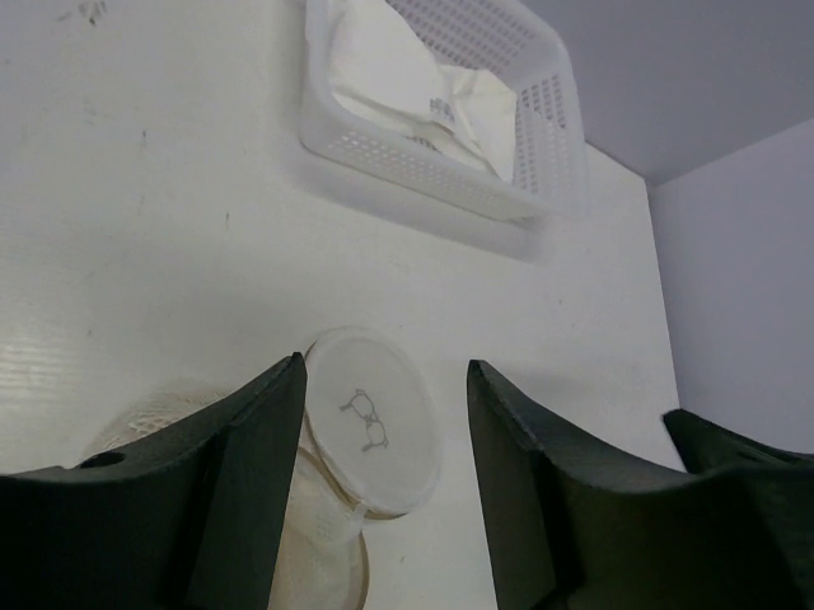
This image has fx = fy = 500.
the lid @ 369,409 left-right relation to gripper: left
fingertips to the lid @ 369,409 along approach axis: 127 millimetres
